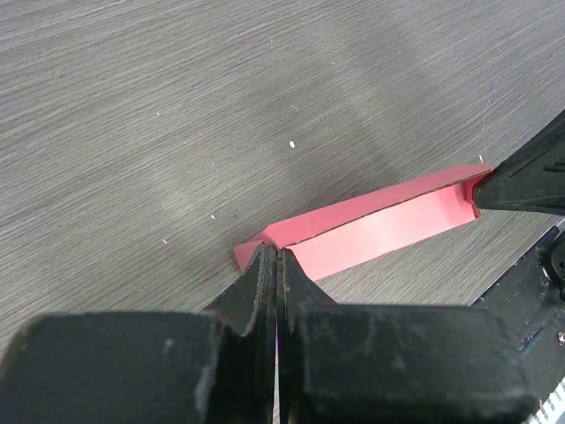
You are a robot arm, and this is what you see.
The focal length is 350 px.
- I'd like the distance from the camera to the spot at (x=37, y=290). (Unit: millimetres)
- 195 mm
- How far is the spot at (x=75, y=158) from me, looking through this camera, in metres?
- 0.211 m
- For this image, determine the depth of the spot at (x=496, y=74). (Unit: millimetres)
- 341 mm
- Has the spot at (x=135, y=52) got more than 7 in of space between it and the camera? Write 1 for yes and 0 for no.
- 1
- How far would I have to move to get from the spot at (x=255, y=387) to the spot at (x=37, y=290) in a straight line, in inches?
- 7.5 in
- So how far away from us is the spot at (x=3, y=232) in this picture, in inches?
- 7.6 in
